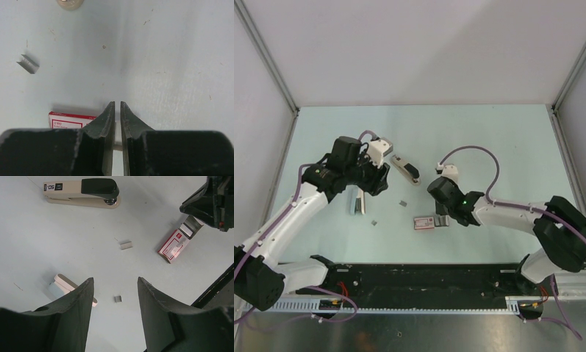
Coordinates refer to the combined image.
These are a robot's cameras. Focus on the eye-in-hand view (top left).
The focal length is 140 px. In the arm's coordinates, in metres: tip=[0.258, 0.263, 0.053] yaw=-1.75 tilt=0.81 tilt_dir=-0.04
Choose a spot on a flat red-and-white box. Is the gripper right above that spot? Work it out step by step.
Flat red-and-white box: pixel (69, 119)
Where the gripper would land: (121, 99)
Gap right in the image ≈ -0.068 m
Gap up in the image ≈ -0.025 m
Image right, in the arm's axes = (cos(yaw), sin(yaw)) = (cos(-1.75), sin(-1.75)) = (-0.178, -0.984)
Image up, in the arm's axes = (-sin(yaw), cos(yaw)) = (0.984, -0.178)
Move = gap right * image right + gap up * image up = -0.068 * (-0.178, -0.984) + (-0.025) * (0.984, -0.178) = (-0.012, 0.071) m
Target = tip + move = (0.258, 0.263) + (-0.012, 0.071) = (0.246, 0.334) m
Distance to move = sqrt((-0.012)^2 + 0.071^2) = 0.072 m
Lined up (within 0.02 m)? 0.072 >= 0.02, so no
